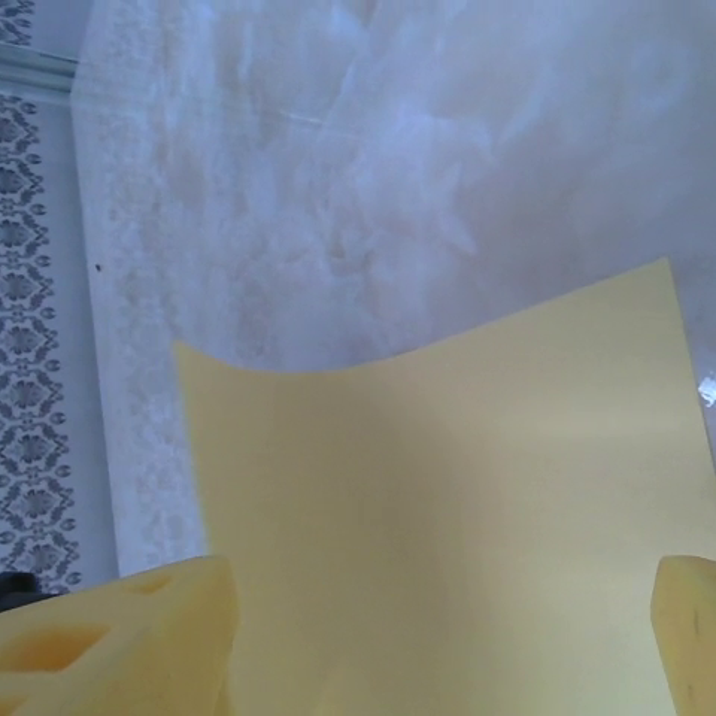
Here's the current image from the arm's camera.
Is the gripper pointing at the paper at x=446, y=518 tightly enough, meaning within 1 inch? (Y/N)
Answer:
N
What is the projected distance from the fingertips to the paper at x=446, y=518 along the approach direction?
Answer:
~2.7 inches
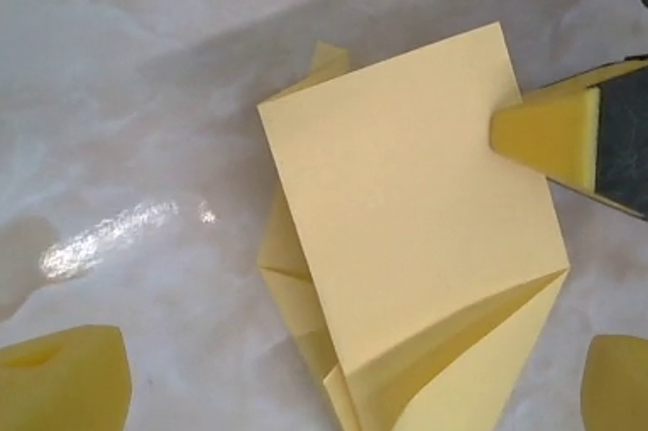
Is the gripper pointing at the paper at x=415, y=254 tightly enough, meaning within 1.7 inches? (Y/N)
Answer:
N
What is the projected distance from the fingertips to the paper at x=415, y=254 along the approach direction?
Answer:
~4.7 inches
